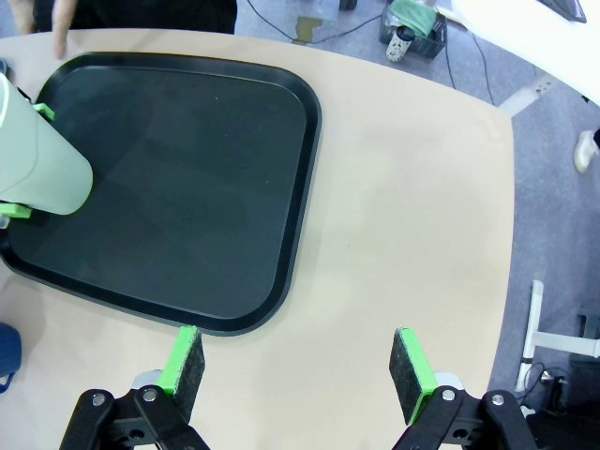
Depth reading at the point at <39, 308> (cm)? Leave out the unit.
28.0
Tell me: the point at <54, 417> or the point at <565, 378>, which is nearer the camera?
point at <54, 417>
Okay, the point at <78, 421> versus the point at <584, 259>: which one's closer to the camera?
point at <78, 421>
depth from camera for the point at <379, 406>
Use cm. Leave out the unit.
30.0
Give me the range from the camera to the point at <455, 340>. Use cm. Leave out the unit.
31.6
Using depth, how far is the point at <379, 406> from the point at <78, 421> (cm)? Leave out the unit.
29.4
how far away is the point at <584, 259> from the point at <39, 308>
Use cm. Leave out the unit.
200.6
